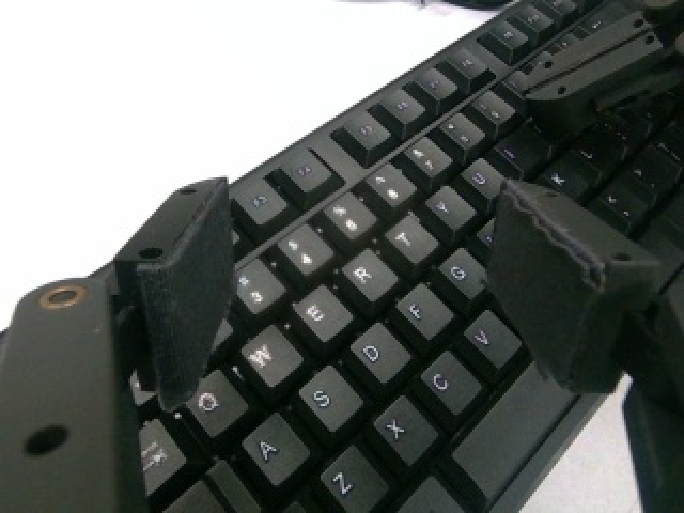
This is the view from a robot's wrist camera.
The z-distance from the camera to the point at (627, 270) is 0.070 m.
The point at (35, 157) and the point at (398, 80) sit about 0.142 m from each other.
The point at (52, 182) sits 0.166 m from the camera.
The distance between the lens and the point at (1, 223) is 0.157 m.
By my estimate, the point at (398, 80) is 0.183 m from the camera.
